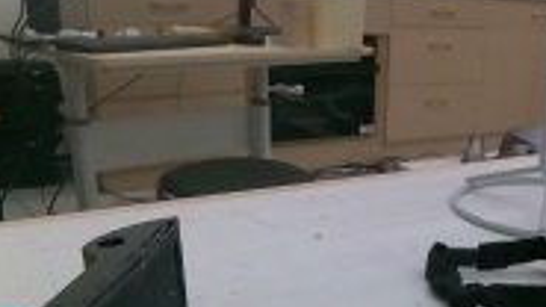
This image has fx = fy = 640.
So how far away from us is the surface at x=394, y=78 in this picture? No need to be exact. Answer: 288cm.
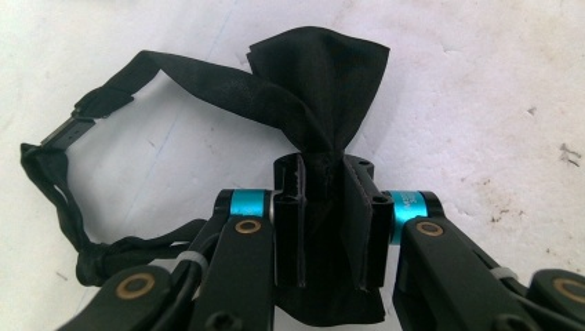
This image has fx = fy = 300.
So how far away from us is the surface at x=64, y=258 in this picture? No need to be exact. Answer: 12cm.
